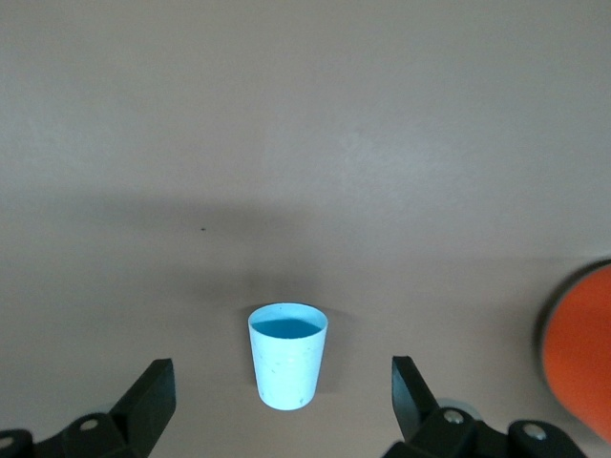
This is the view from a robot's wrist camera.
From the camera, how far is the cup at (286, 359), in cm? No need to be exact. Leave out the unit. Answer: 32
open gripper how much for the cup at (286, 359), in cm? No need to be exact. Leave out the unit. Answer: 6
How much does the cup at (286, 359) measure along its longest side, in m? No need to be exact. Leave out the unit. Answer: 0.10
